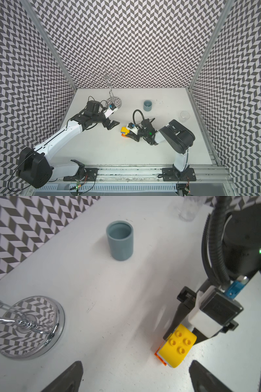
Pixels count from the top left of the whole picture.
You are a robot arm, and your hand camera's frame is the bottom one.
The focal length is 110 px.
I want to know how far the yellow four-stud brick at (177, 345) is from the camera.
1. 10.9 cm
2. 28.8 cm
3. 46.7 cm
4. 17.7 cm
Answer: 4.
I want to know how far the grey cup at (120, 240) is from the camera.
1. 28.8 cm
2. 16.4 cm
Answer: 1.
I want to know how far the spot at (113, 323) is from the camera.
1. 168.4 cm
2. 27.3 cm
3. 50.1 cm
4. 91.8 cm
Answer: 2.
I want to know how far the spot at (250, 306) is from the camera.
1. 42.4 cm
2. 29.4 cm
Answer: 2.
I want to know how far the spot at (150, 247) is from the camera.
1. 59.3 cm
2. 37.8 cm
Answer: 2.
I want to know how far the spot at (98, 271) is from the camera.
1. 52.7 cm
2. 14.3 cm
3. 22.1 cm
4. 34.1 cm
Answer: 4.
